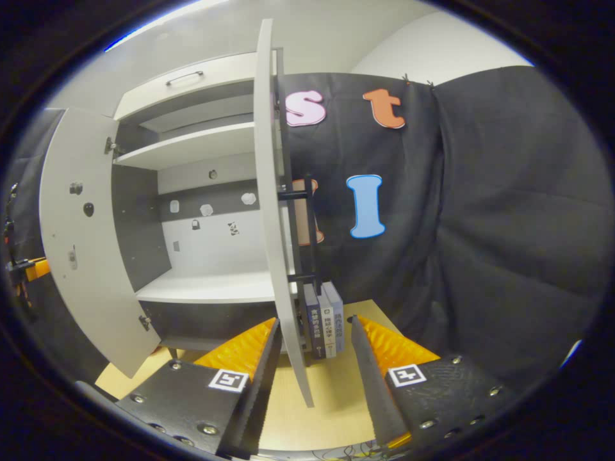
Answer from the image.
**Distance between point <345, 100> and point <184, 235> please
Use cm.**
The distance is about 90.7 cm.

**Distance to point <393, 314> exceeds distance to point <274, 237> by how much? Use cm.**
Roughly 78.7 cm.

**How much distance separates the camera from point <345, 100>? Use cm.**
It's 73.6 cm away.

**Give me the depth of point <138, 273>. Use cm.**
Estimated at 42.1 cm.

